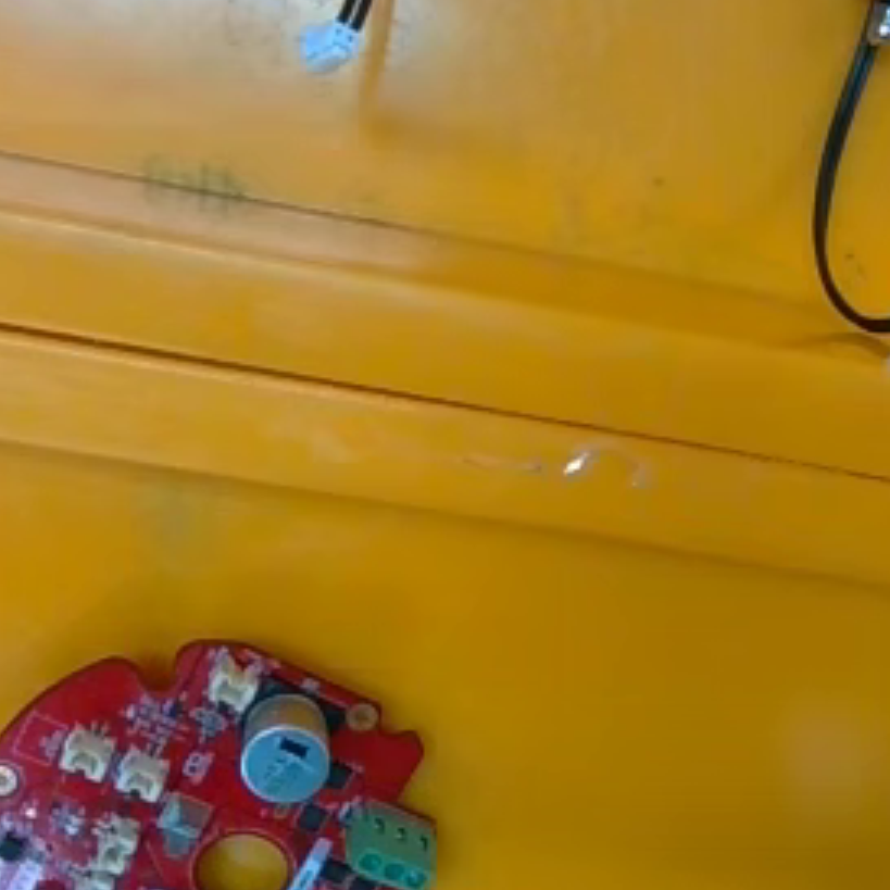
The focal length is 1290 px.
**Question:** Does the silver cylinder seen at (x=281, y=748) fit in 0.036 m of space side to side? Write 1 for yes and 0 for no.
**Answer:** 1

**Question:** Give the depth of the silver cylinder seen at (x=281, y=748) relative to the camera. Answer in meters.
**Answer:** 0.23 m.

